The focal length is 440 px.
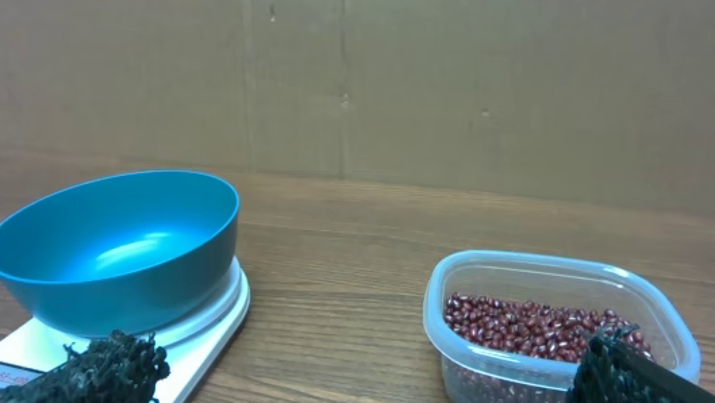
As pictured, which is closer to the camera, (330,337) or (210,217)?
(330,337)

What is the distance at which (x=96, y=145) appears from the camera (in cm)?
73.3

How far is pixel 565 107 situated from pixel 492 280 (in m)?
0.32

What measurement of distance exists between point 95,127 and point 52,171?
0.09m

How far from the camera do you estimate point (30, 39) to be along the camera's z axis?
2.244ft

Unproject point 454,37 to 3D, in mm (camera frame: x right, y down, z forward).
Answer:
(122, -204, 539)

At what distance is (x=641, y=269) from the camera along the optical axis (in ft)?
1.43

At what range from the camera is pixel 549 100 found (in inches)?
21.32

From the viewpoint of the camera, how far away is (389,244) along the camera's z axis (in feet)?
1.59

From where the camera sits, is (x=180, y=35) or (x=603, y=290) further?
(x=180, y=35)

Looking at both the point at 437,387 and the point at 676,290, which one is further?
the point at 676,290

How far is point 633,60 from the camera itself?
19.74 inches

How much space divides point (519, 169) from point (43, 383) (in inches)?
23.03

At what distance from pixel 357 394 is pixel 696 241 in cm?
43.8

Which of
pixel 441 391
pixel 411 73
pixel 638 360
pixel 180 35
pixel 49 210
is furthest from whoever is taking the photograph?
pixel 180 35

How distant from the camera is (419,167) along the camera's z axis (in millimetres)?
616

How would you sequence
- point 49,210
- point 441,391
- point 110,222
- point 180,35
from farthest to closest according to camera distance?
point 180,35
point 110,222
point 49,210
point 441,391

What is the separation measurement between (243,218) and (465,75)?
331 millimetres

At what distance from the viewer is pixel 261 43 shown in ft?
1.97

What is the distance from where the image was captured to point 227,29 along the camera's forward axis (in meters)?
0.60

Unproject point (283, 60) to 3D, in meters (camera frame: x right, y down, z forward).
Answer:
(-0.101, -0.194, 0.603)

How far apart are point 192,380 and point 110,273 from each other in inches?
5.25

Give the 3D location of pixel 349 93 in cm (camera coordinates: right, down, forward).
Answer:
(-1.0, -14.7, 60.0)
